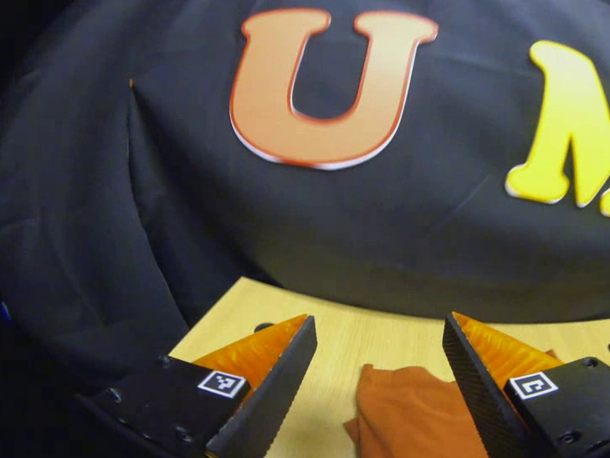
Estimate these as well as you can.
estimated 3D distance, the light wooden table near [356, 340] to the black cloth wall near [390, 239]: 10.7in.
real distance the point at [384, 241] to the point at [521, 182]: 9.1in.
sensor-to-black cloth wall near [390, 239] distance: 15.2in.
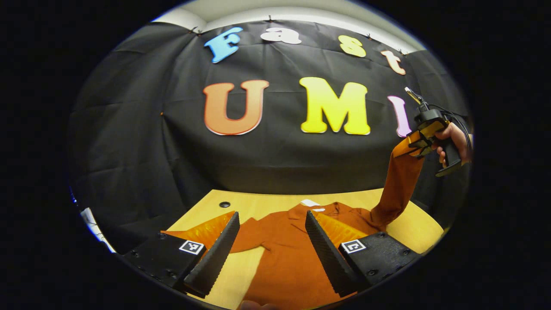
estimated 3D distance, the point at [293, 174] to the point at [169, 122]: 27.4in.
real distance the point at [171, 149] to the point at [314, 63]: 34.7in.
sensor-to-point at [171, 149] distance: 22.6in.
